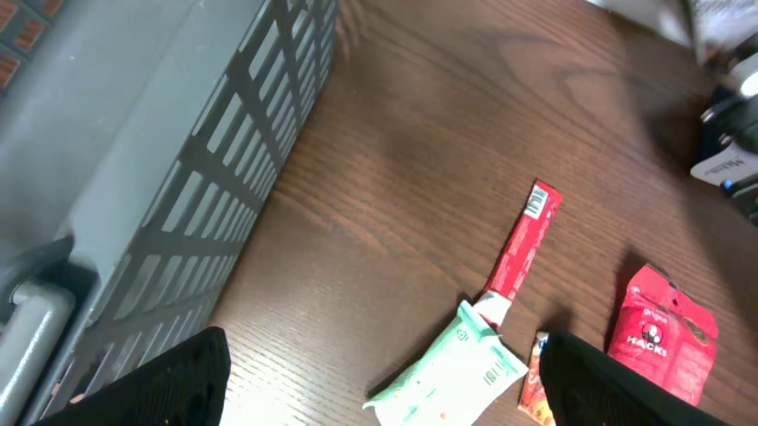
In a mirror-image copy of the picture, is the package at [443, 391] farther right than the red pouch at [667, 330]? Answer in JSON.
Answer: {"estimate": "yes"}
Counting objects from the left edge of the photo, would the package be counted before the red pouch? Answer in JSON.
Answer: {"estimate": "yes"}
